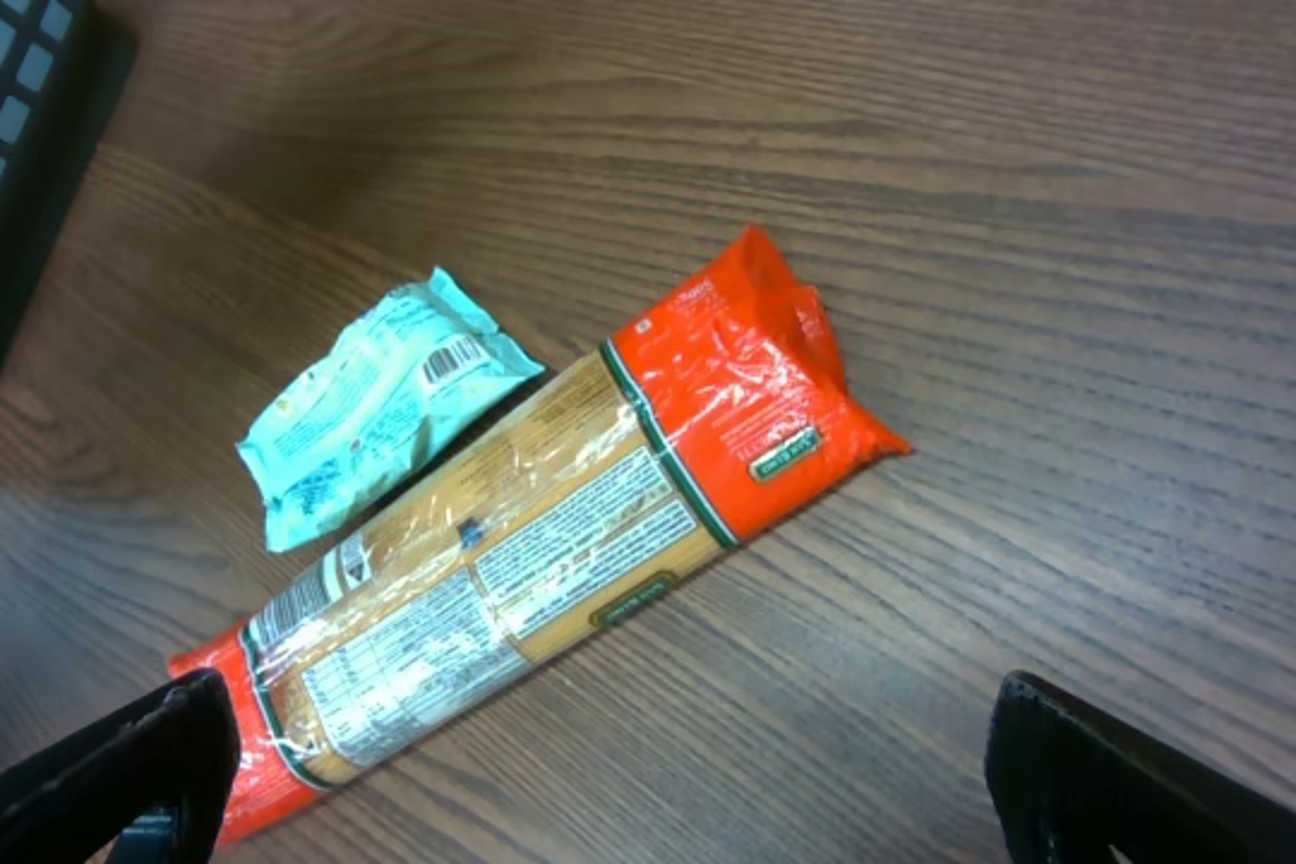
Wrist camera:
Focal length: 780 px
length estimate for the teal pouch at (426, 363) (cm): 12.4
